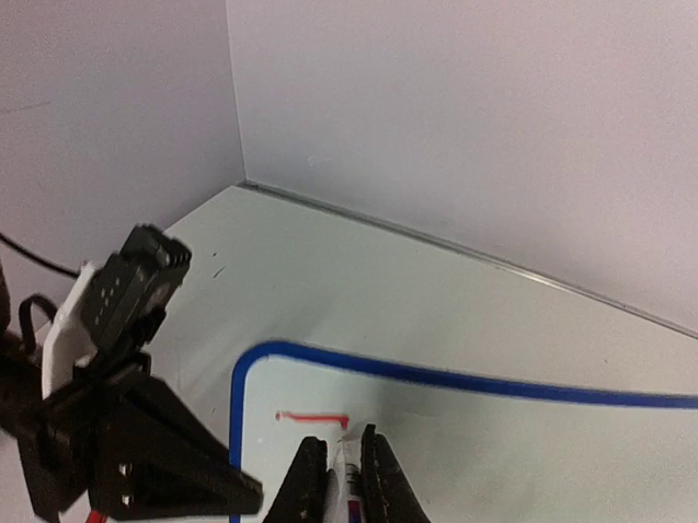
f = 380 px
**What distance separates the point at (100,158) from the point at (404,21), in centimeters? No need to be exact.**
44cm

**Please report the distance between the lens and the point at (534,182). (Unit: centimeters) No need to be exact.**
43cm

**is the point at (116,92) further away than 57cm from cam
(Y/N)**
N

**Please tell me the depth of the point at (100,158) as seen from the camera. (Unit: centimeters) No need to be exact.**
42cm

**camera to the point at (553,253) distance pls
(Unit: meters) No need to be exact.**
0.47m

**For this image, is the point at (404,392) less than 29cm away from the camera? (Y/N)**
Y

